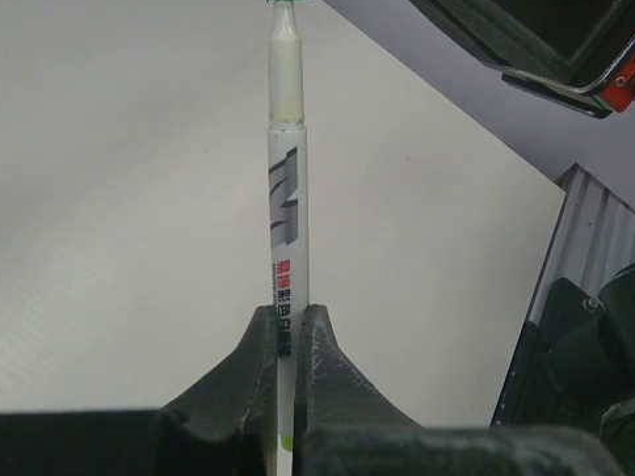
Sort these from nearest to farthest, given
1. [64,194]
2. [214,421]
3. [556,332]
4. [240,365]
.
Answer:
1. [214,421]
2. [240,365]
3. [64,194]
4. [556,332]

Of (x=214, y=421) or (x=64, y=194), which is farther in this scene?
(x=64, y=194)

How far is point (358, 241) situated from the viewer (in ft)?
1.38

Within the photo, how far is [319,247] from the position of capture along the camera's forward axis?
400 mm

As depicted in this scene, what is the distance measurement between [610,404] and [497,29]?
0.37 meters

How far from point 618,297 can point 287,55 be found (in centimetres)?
32.2

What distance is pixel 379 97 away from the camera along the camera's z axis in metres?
0.54

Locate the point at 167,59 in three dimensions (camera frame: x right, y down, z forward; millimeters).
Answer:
(-131, -156, 442)

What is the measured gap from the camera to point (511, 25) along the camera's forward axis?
111mm

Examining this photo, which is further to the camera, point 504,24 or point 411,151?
point 411,151

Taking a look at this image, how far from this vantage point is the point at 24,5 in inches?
16.11

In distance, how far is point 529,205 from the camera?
54.5cm

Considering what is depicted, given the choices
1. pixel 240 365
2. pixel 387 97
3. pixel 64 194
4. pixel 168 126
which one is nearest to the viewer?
pixel 240 365

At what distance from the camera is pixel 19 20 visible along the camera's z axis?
1.309 ft

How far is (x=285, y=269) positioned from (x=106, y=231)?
0.24 m

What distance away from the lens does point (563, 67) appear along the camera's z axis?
4.39 inches

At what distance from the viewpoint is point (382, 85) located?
0.55 meters

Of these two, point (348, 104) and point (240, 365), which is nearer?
point (240, 365)

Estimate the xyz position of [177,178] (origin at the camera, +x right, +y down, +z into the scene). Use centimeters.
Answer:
(-10.4, -4.4, 38.1)

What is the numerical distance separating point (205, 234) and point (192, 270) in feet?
0.10

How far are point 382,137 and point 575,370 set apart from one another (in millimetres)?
269

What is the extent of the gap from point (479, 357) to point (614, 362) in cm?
9.5

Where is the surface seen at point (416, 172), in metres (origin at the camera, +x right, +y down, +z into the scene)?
(0.097, -0.064, 0.497)
